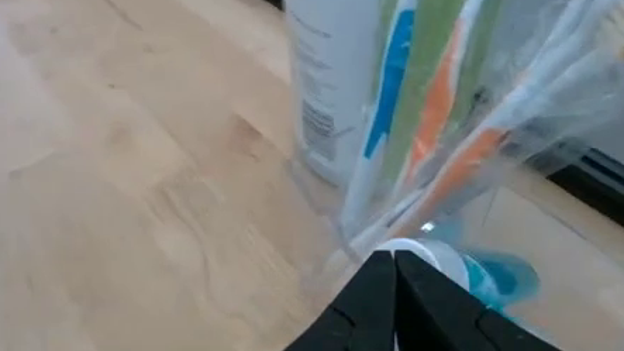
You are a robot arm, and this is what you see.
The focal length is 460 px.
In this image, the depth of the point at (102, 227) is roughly 10.3 inches.
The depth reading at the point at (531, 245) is 9.5 inches.
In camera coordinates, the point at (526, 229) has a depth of 9.8 inches.
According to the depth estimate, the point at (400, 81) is 6.8 inches from the camera.
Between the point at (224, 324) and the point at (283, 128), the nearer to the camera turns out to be the point at (224, 324).
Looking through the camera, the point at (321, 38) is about 8.1 inches away.
